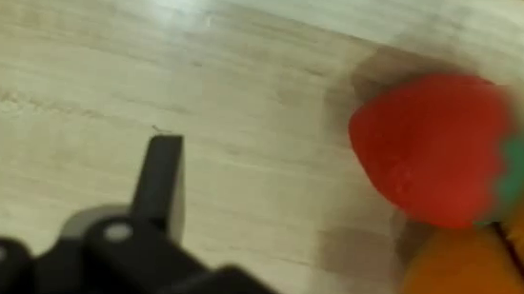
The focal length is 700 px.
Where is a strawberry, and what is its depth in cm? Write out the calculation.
Location: (433, 150)
Endpoints: (407, 79), (485, 224)
Size in pixels = sqrt((485 - 407)**2 + (224 - 79)**2) = 165 px
Real size ~ 4.8 cm
Distance from the camera = focal length * real size / size in pixels = 700 * 4.8 / 165 = 20.4 cm
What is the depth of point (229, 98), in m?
0.228
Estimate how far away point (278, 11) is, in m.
0.208
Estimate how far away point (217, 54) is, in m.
0.218
